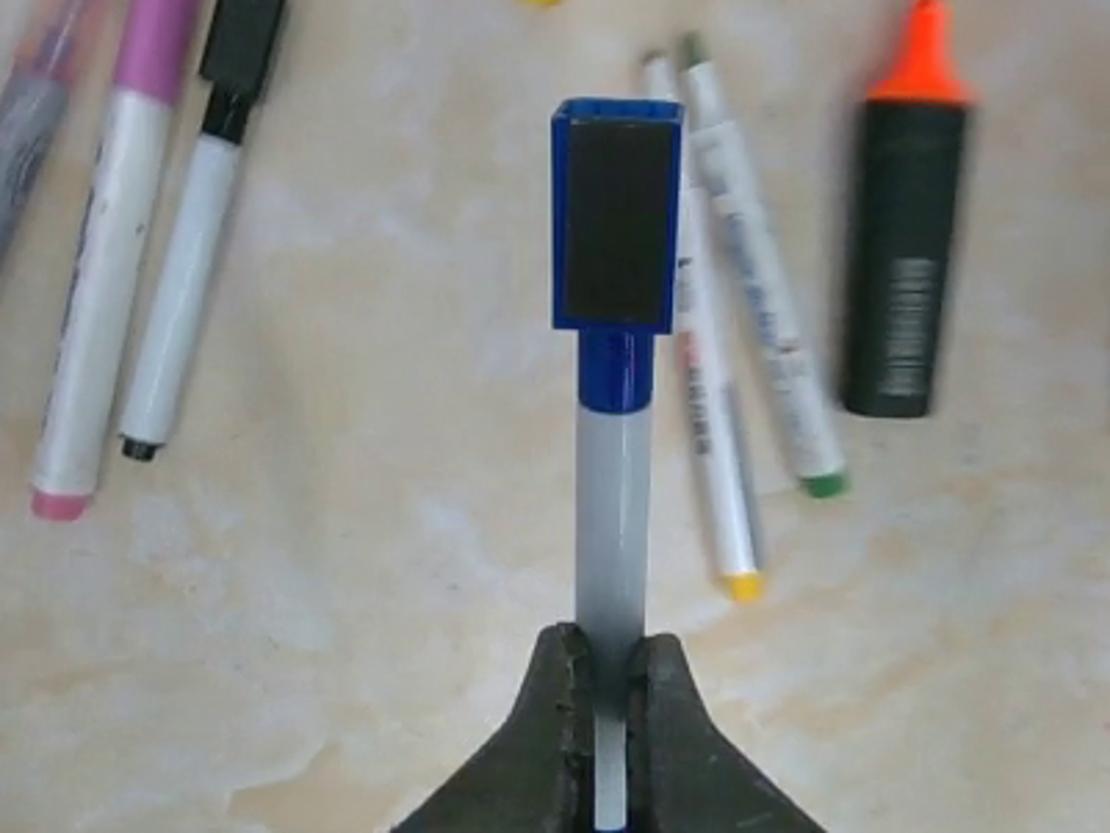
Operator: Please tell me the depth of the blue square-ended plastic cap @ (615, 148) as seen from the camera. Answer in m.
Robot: 0.108 m from the camera.
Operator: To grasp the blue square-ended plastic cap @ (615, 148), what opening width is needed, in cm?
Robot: It measures about 1.3 cm.
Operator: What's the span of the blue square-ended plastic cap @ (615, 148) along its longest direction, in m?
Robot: Approximately 0.023 m.
